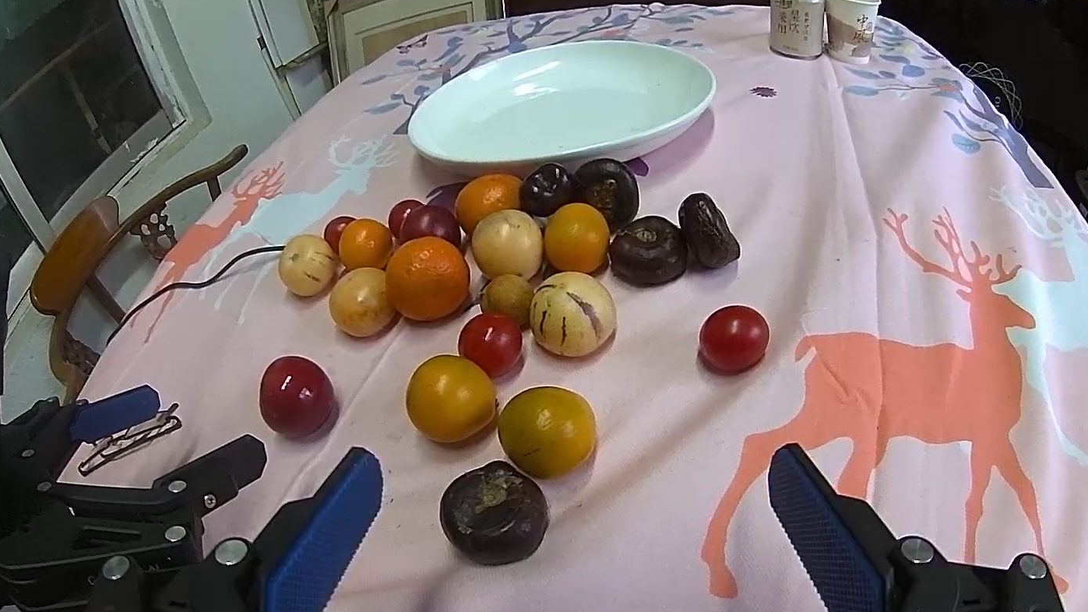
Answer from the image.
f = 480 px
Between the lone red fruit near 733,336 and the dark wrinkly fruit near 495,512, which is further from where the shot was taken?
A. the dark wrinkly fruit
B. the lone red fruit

B. the lone red fruit

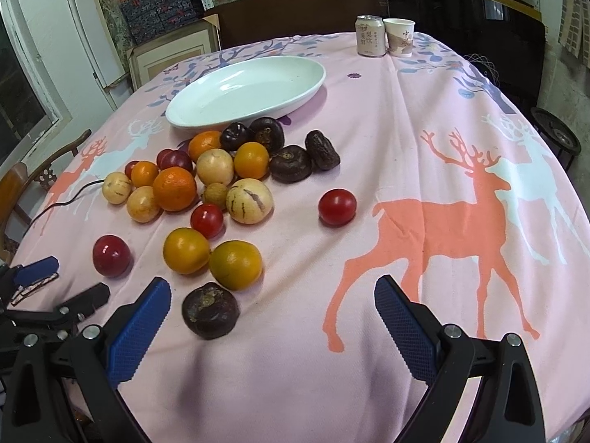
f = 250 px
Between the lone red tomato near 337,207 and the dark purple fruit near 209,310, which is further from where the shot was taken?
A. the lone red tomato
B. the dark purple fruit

A. the lone red tomato

